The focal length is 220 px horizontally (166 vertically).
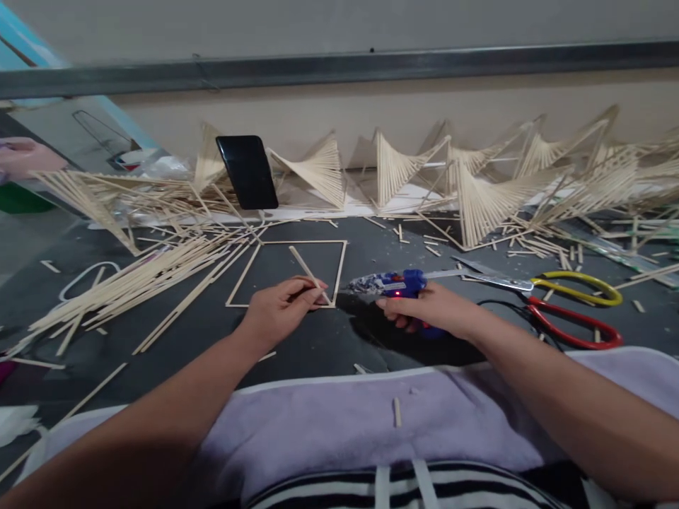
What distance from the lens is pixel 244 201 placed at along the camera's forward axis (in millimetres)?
447

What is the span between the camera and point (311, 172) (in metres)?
0.44

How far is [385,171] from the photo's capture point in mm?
438

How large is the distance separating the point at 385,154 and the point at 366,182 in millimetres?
110

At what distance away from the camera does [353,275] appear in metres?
0.37

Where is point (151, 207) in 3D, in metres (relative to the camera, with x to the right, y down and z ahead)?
(-0.404, -0.134, 0.504)

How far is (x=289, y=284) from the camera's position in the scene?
0.26 metres

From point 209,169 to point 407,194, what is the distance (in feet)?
1.39

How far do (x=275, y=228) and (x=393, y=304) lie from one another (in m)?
0.32

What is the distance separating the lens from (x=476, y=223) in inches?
14.21

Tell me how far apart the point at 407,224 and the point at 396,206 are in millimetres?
68

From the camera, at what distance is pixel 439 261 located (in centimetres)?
37.4

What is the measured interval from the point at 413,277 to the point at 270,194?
34.5 centimetres

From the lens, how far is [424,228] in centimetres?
43.4

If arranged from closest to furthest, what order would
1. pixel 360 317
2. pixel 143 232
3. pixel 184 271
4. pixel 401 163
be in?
pixel 360 317, pixel 184 271, pixel 401 163, pixel 143 232

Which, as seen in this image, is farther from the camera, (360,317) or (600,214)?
(600,214)

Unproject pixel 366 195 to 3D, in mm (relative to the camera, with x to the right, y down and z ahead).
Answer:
(64, -183, 522)

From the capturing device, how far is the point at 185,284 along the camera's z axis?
0.38 meters

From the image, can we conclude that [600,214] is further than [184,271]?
Yes

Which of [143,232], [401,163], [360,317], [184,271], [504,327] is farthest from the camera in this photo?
[143,232]

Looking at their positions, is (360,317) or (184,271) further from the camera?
(184,271)

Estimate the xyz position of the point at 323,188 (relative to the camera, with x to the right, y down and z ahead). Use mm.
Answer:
(-30, -178, 454)

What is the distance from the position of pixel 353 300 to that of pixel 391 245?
0.15 metres
